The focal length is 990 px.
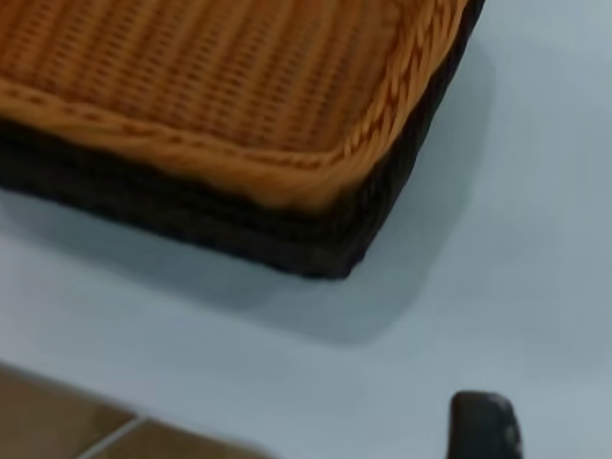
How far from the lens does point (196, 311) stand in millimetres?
515

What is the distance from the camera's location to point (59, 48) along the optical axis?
0.537m

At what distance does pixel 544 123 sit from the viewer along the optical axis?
543 mm

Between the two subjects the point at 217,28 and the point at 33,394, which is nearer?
the point at 217,28

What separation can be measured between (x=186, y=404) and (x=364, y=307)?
0.326ft

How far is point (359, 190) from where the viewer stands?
42.2 centimetres

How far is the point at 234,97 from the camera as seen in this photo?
50.9 centimetres

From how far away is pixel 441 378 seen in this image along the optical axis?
1.588 feet

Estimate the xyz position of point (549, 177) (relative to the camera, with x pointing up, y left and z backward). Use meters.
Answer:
(0.028, -0.131, -0.527)

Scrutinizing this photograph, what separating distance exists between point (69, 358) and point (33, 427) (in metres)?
0.959

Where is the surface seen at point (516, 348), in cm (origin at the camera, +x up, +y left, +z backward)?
(-5.9, -10.4, -48.7)

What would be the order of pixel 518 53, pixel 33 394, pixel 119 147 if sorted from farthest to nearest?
pixel 33 394 > pixel 518 53 > pixel 119 147

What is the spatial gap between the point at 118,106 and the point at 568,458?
0.281m

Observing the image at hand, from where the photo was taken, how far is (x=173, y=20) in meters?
0.538

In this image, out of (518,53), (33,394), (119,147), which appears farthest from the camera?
(33,394)

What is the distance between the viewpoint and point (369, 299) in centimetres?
50.7

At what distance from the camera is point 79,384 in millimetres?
505

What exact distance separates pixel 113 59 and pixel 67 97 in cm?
3.1

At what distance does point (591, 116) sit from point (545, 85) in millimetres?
32

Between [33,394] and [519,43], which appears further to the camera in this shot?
[33,394]

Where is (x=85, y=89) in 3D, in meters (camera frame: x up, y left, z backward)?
(0.073, 0.114, -0.523)

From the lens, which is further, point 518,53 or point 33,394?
point 33,394

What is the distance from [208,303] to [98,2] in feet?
0.581
